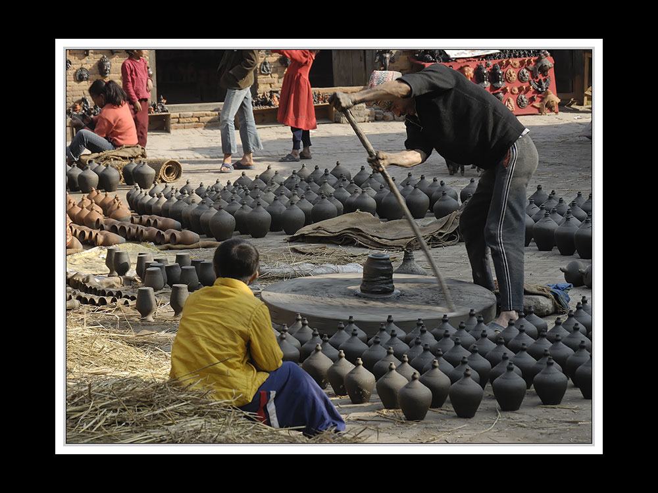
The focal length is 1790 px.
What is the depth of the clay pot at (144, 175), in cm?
2128.1
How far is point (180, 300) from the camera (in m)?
12.055
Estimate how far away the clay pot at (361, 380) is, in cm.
894.5
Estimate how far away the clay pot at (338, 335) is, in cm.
992.2
